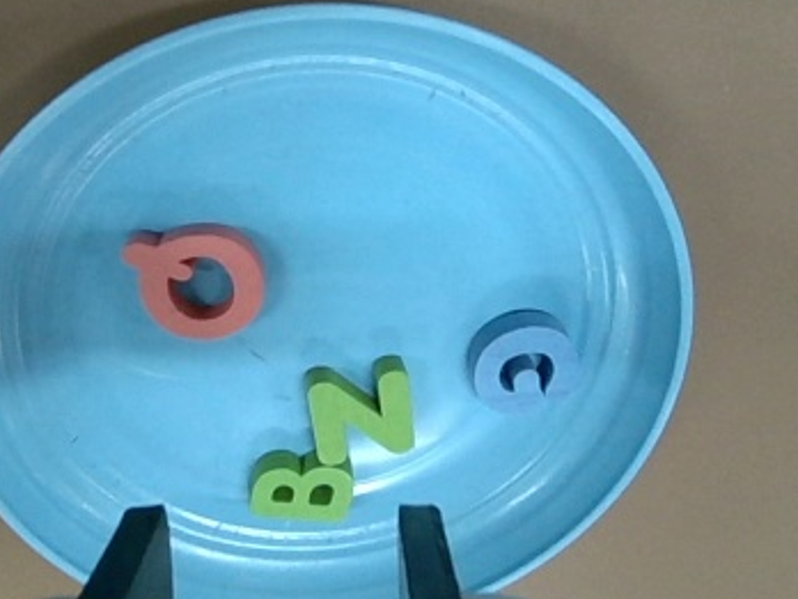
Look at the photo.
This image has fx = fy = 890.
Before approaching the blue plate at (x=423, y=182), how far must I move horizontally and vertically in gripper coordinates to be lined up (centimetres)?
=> Right: 3.3 centimetres, up: 6.4 centimetres
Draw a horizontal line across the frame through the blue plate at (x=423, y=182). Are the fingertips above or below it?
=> Below
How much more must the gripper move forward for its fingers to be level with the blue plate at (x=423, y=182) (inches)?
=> Around 3.1 inches
